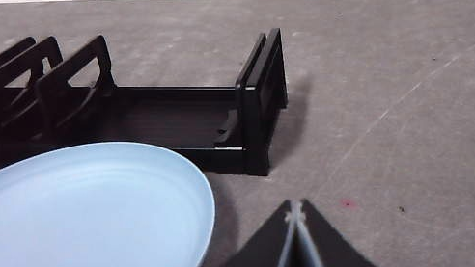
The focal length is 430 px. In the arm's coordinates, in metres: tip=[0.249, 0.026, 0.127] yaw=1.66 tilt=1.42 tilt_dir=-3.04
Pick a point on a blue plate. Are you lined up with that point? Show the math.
Blue plate: at (87, 226)
Where the gripper would land, going straight down: below the picture
Offset right in the picture ≈ -0.151 m
Offset up in the picture ≈ 0.130 m
Picture right, in the arm's axes = (cos(yaw), sin(yaw)) = (cos(1.66), sin(1.66)) = (-0.089, 0.996)
Picture up, in the arm's axes = (-sin(yaw), cos(yaw)) = (-0.996, -0.089)
Move = offset right · picture right + offset up · picture up = -0.151 · (-0.089, 0.996) + 0.130 · (-0.996, -0.089) = (-0.116, -0.162) m
New position = tip + move = (0.249, 0.026) + (-0.116, -0.162) = (0.133, -0.136) m
Length of the move = √((-0.116)² + (-0.162)²) = 0.199 m
Lined up (within 0.02 m)? 0.199 ≥ 0.02, so no
